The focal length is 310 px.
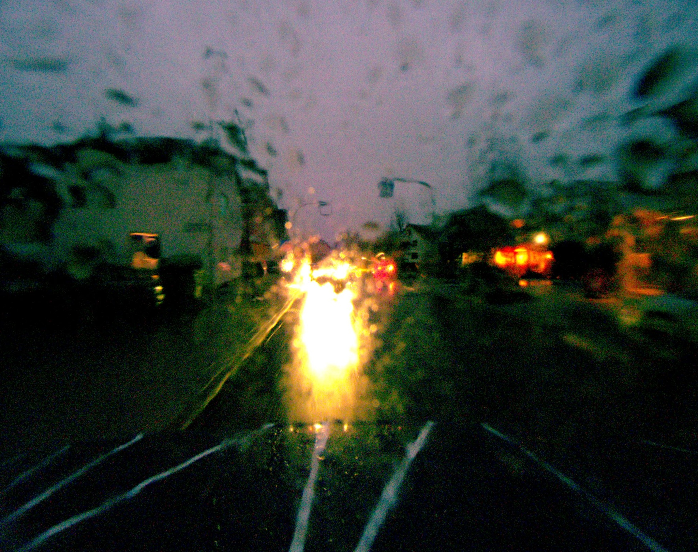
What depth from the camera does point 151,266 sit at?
952cm

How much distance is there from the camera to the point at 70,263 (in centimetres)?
1353

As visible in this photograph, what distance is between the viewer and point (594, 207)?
129 feet

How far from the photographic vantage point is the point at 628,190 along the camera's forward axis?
1136cm

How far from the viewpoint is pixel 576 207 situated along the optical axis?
127ft

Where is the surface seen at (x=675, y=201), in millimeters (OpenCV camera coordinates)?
(9590, -2224, 9939)

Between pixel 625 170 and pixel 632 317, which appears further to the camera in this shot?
pixel 625 170

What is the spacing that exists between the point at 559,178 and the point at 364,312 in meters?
45.8

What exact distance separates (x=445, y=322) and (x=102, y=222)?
15549mm

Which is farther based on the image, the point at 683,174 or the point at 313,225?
the point at 313,225

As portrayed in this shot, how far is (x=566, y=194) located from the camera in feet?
126

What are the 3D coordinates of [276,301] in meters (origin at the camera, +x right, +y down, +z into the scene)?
(-3.21, 1.07, 13.19)

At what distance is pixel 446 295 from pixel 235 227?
1369cm

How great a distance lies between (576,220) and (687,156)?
33708 millimetres

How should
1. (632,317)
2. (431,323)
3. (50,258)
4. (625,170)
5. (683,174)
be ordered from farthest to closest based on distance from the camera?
1. (50,258)
2. (625,170)
3. (683,174)
4. (431,323)
5. (632,317)

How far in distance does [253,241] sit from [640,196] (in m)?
24.0

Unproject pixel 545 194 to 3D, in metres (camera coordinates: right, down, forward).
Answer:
(23.50, -9.89, 39.29)

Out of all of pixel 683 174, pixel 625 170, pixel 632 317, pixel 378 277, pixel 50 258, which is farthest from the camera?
pixel 378 277

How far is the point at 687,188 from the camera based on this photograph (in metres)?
9.95

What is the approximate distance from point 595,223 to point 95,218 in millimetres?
48895

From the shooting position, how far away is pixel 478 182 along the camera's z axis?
13.1 meters

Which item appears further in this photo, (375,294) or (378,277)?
(378,277)

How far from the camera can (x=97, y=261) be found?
13932mm
